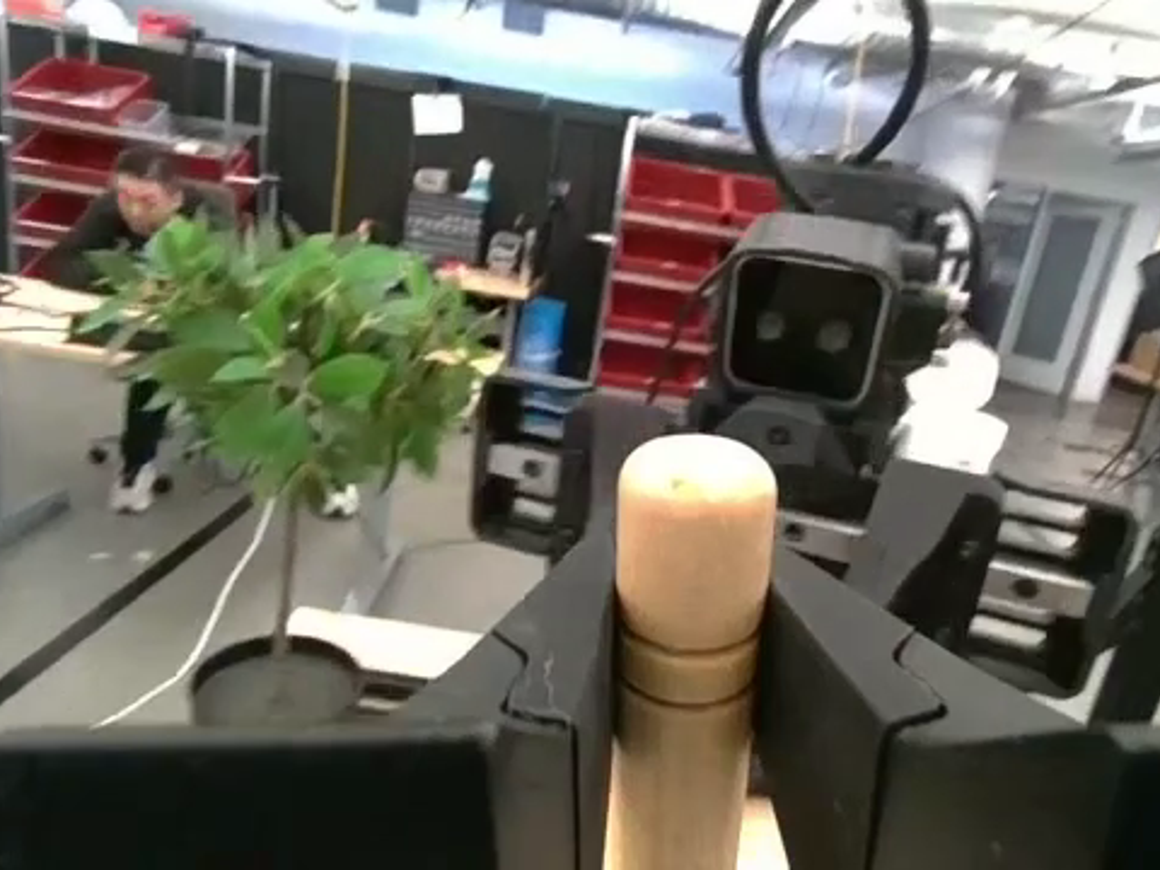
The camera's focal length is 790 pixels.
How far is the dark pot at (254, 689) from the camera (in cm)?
56.4
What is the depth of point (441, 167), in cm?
464.5
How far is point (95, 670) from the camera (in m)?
1.94
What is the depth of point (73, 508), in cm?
272.2
